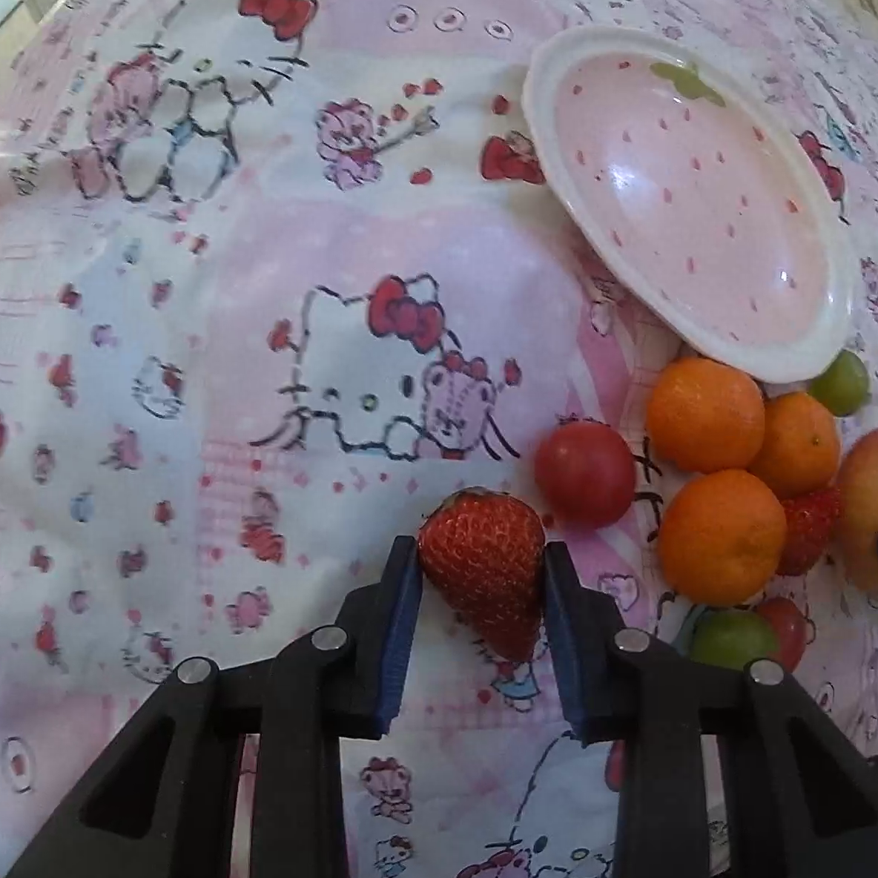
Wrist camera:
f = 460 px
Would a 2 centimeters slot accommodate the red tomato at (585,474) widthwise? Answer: no
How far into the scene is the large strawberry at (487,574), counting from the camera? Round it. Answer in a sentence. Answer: The camera is separated from the large strawberry at (487,574) by 11 centimeters.
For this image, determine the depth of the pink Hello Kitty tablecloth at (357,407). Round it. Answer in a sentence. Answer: From the viewpoint of this photo, the pink Hello Kitty tablecloth at (357,407) is 12 centimeters away.
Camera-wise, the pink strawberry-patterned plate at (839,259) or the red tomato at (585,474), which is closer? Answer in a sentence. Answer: Comparing the pink strawberry-patterned plate at (839,259) with the red tomato at (585,474), the nearer to the camera is the red tomato.
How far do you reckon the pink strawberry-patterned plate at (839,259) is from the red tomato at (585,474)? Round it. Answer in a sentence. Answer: In the real scene, the pink strawberry-patterned plate at (839,259) and the red tomato at (585,474) are separated by 21 centimeters, point to point.
